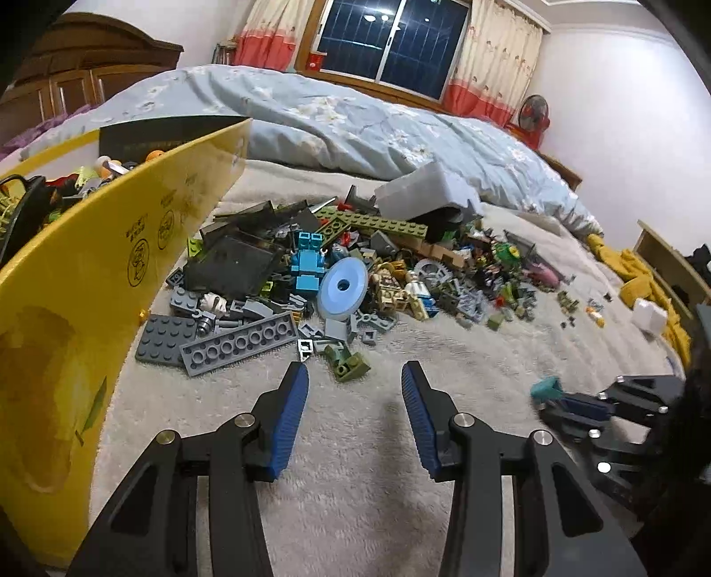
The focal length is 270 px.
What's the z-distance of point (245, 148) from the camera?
33.4 cm.
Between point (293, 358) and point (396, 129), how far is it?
57.3 cm.
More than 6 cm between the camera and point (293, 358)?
Yes.
